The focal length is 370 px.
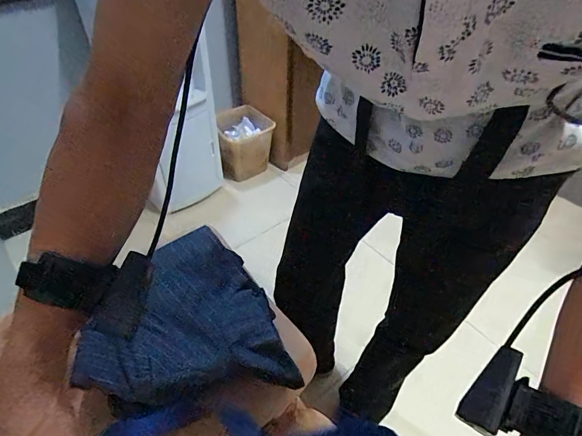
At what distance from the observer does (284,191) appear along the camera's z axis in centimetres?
175.9

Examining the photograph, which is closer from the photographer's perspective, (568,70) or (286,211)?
(568,70)

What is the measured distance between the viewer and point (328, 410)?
102.4 centimetres

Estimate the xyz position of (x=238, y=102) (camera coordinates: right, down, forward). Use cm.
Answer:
(-24.2, -52.4, 166.1)

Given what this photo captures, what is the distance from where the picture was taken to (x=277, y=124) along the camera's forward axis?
1.683 m

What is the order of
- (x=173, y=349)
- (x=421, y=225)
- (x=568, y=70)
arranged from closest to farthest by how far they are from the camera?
1. (x=568, y=70)
2. (x=173, y=349)
3. (x=421, y=225)

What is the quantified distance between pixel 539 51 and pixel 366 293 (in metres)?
0.915

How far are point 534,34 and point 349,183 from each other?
430mm

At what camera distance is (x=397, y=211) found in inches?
24.23

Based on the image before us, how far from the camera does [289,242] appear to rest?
715 millimetres

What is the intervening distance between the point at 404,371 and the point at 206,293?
1.717 feet

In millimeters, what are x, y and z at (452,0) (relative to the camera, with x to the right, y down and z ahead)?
(78, -105, 179)

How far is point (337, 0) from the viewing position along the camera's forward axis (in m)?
0.224

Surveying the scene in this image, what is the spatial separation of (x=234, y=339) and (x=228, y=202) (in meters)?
1.176

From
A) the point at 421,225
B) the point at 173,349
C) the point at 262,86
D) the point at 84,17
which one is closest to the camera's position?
the point at 173,349

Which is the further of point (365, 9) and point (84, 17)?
point (84, 17)

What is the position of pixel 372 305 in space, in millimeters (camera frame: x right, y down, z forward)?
(232, 251, 1063)

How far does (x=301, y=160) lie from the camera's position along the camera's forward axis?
1.838 metres

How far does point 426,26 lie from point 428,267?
1.666 feet

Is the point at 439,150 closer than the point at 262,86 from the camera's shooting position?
Yes

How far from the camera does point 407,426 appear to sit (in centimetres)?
92.9

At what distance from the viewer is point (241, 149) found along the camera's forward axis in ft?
5.422

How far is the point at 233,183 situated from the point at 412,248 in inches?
46.68
